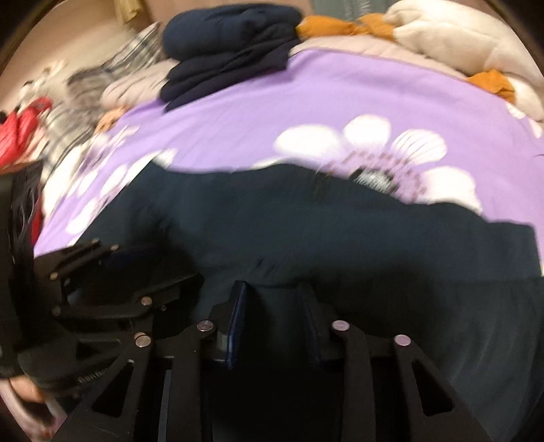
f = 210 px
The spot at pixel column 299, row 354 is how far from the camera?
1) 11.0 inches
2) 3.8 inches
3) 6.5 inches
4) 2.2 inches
2
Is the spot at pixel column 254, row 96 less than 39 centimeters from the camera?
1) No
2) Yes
2
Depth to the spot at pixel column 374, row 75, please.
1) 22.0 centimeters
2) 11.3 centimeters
1
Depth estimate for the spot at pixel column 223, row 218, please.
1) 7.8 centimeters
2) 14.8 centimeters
2
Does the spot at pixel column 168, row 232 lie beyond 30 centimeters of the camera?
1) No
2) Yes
1
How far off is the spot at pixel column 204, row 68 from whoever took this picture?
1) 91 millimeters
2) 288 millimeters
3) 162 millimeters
2
